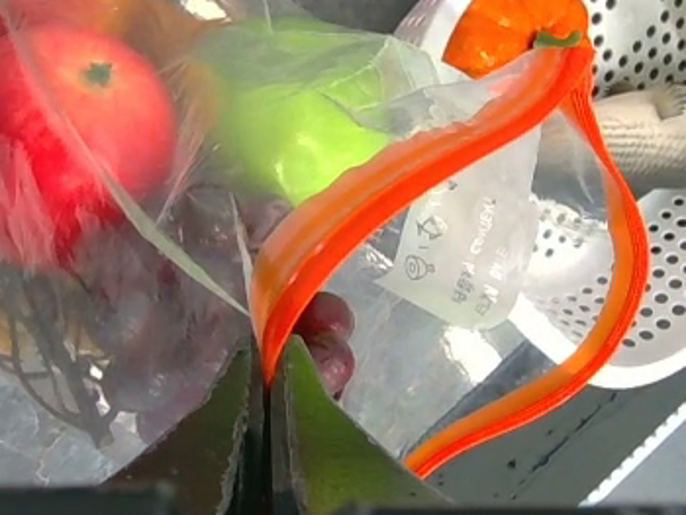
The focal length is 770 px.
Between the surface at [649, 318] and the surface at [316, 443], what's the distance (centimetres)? about 37.6 cm
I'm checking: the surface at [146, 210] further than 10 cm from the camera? yes
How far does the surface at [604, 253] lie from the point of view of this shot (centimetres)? about 47.1 cm
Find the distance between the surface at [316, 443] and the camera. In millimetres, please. about 93 mm
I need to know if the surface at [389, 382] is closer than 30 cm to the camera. no
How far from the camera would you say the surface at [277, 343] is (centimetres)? about 13.2 cm
